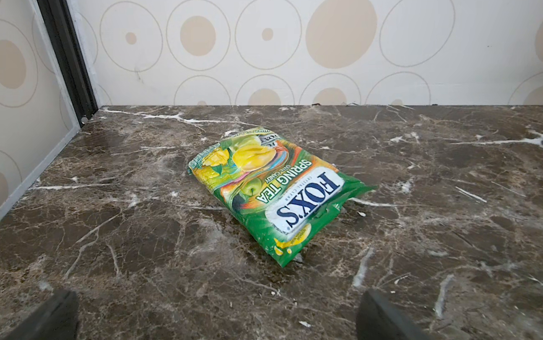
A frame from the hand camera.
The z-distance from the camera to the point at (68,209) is 26.2 cm.
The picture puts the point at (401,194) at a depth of 32.4 cm.
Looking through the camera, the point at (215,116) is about 42.5 cm away.
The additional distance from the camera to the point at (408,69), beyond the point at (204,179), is 22.3 cm.
